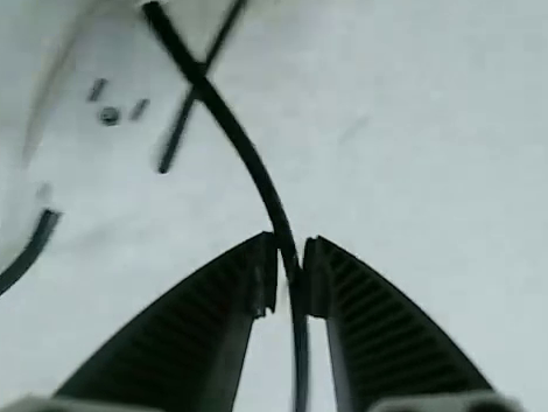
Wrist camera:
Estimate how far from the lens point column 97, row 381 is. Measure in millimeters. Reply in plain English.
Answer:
From the lens, point column 97, row 381 is about 87 millimeters away.
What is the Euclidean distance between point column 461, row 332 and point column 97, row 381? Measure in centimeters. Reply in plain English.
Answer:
Measured point to point, point column 461, row 332 and point column 97, row 381 are 24.0 centimeters apart.
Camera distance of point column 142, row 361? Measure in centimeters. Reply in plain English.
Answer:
Seen from the camera, point column 142, row 361 lies at a depth of 9.1 centimeters.
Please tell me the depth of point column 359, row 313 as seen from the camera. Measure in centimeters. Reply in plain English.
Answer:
Measured from the camera, point column 359, row 313 is 10.4 centimeters away.
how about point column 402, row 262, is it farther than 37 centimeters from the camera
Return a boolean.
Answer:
False
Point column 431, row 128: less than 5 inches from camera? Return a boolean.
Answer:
False
